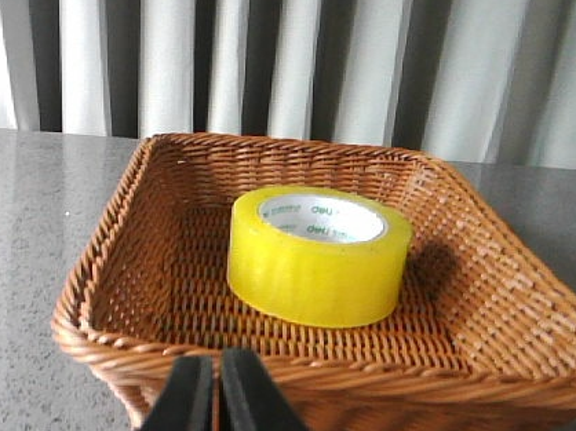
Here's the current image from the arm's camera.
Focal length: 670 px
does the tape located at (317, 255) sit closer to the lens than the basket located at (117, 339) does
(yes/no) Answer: No
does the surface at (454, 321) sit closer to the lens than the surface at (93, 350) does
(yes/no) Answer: No
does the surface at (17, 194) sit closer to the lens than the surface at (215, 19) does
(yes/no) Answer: Yes
